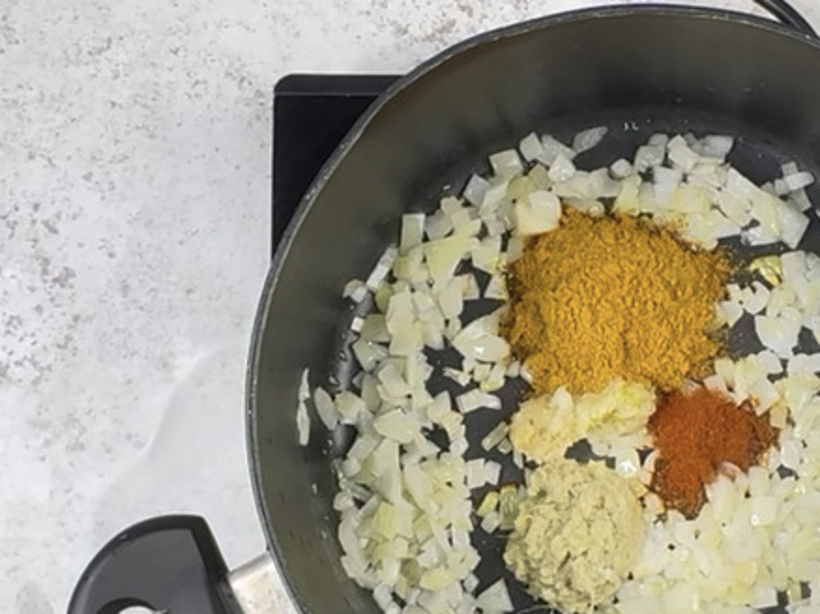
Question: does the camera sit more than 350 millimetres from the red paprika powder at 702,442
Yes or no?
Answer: yes

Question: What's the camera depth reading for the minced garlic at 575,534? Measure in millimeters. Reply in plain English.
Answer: It's roughly 689 millimetres from the lens.

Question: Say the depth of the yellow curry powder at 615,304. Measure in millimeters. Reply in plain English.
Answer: Roughly 695 millimetres from the viewpoint.

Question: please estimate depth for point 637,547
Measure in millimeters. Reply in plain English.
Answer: 706 millimetres from the camera.

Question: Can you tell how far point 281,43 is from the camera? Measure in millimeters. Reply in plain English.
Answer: Roughly 727 millimetres from the viewpoint.

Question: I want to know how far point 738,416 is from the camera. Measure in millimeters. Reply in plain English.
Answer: 716 millimetres.

